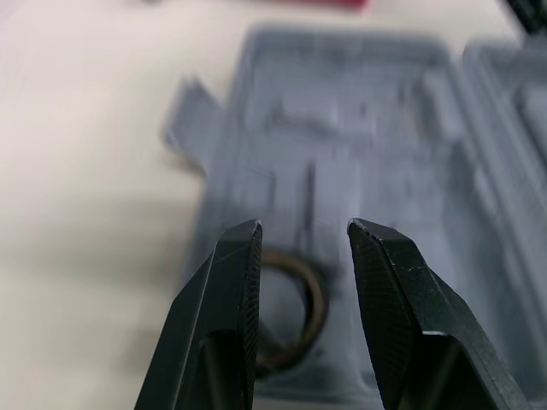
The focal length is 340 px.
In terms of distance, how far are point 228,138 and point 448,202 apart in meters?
0.101

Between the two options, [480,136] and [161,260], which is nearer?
[161,260]

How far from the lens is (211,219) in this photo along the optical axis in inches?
5.16

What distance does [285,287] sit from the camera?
12.0 centimetres

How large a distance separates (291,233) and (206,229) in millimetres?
33

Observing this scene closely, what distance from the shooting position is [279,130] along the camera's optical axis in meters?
0.167

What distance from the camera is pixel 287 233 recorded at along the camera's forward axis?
0.134m

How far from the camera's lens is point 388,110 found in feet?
0.593

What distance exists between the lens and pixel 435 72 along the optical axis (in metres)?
0.191

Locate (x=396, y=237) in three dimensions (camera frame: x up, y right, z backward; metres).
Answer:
(-0.008, 0.028, -0.077)

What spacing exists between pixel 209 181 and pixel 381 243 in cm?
8.1

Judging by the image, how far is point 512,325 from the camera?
114mm

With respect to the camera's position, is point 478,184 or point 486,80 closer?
point 478,184

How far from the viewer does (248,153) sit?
0.157 metres

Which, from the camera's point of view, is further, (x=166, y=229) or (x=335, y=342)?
(x=166, y=229)

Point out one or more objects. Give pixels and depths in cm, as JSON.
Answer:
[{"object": "roll", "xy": [315, 301], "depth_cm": 11.7}]

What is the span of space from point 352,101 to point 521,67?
0.359 feet

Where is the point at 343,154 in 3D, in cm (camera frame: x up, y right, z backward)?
(2.4, 3.2, -16.0)
